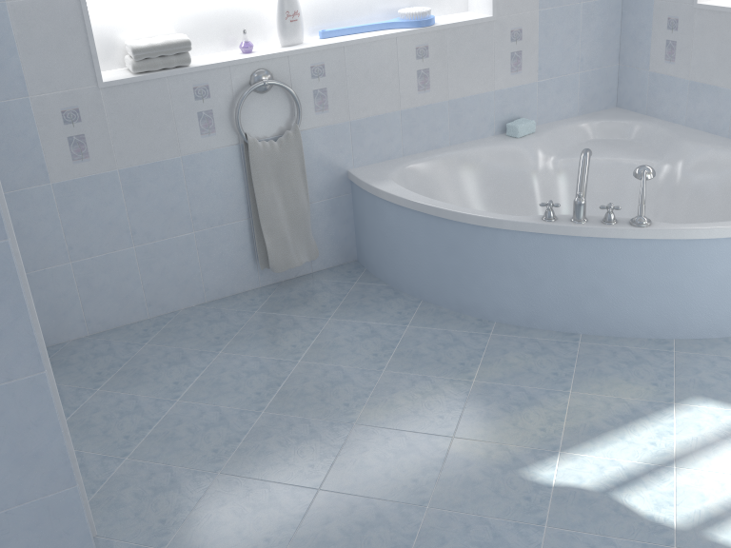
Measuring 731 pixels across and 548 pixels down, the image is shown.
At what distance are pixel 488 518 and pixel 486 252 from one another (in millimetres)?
1168

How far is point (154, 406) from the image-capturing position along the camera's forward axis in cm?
298

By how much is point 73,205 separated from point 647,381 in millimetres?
2223

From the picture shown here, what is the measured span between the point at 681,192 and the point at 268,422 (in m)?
2.12

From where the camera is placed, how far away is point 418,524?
235 cm

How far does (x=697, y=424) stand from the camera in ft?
8.74

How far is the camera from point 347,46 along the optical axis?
11.6ft

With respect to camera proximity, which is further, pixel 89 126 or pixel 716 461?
pixel 89 126

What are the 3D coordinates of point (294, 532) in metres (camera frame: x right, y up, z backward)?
(-0.20, -0.72, -2.36)

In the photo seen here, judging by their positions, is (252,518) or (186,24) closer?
(252,518)

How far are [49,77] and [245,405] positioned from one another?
139 cm

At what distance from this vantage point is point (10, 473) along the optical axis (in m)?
2.00

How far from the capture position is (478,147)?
393 centimetres

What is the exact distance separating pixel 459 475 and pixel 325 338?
972mm

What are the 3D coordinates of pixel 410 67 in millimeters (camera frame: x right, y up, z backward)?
(199, 914, -3720)

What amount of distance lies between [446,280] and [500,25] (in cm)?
128

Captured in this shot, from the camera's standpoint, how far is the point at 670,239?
296 centimetres

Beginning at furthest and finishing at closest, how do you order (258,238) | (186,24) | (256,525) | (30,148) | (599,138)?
(599,138), (258,238), (186,24), (30,148), (256,525)

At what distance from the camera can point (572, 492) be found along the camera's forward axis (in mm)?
2425

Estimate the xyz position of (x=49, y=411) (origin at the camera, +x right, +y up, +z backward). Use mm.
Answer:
(-744, -323, -1986)

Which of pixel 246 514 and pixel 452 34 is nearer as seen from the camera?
pixel 246 514

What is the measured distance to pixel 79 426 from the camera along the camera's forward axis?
9.52 ft

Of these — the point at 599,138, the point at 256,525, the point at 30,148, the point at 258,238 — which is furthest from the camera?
the point at 599,138
